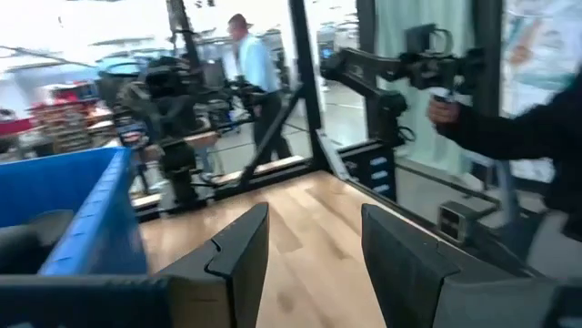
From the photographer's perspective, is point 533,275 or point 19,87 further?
point 19,87

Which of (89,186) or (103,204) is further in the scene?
(89,186)

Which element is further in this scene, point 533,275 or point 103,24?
point 103,24

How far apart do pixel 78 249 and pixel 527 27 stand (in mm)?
2526

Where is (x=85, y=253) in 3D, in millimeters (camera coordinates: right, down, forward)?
(-123, 51, 172)

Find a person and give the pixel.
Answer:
(250, 67)

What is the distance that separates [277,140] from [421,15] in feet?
7.915

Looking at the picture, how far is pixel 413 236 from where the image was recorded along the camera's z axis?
7.8 centimetres

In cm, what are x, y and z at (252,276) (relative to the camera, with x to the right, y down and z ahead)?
(-1.0, 2.8, 7.5)

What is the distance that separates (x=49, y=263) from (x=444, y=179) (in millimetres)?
3036

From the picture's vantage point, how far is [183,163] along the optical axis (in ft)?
2.238

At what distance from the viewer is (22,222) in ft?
1.528

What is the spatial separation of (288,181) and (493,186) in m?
2.337

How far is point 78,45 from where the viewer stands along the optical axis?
347.2 cm

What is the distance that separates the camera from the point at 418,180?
2816 millimetres

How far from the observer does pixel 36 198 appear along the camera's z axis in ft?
1.532

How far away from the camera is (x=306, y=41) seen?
707 millimetres

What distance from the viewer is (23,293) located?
1.37 inches

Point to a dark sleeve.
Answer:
(518, 128)
